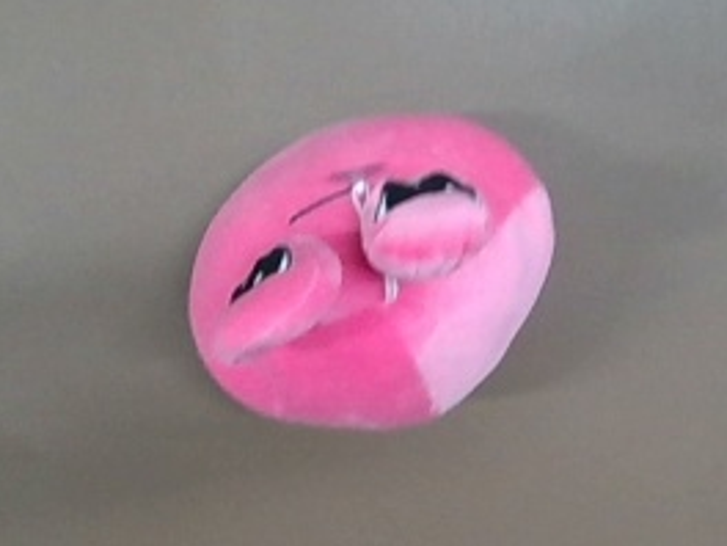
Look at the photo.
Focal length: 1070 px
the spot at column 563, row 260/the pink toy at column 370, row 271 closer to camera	pink toy at column 370, row 271
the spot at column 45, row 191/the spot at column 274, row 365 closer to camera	spot at column 274, row 365
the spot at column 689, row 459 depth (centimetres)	61.3
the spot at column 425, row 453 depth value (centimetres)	62.7
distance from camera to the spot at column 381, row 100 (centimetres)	59.3
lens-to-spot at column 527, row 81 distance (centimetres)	58.3
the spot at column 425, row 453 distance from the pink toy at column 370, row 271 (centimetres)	20.6
